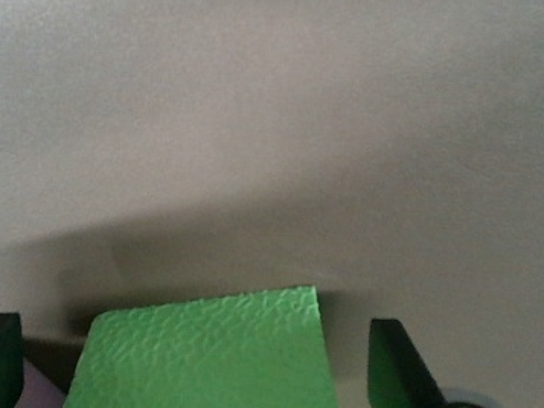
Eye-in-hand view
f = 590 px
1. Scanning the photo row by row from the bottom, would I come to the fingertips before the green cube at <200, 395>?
No
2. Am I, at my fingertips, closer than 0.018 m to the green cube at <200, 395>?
No
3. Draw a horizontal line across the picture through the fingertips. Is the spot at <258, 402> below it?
Yes
